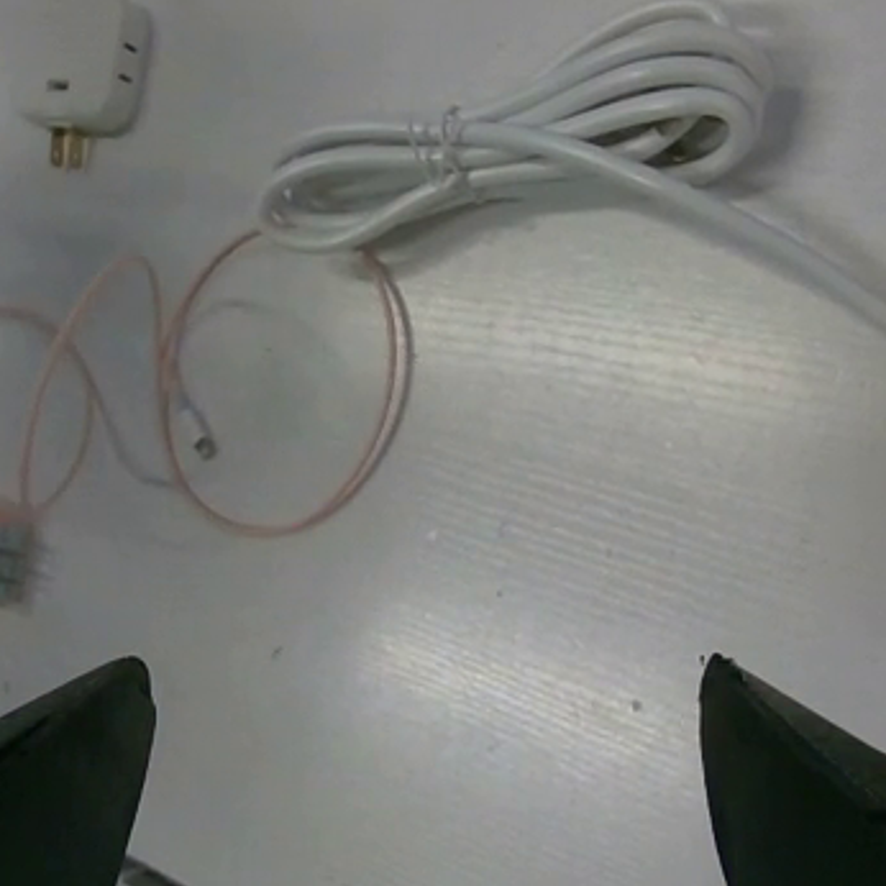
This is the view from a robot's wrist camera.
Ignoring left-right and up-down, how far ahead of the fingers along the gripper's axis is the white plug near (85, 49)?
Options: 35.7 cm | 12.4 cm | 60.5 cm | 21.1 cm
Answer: 35.7 cm
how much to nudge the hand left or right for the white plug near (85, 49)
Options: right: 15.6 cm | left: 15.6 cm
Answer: left: 15.6 cm
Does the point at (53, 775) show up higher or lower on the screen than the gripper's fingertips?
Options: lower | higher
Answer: lower
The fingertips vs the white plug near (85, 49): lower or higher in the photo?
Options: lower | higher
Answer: lower
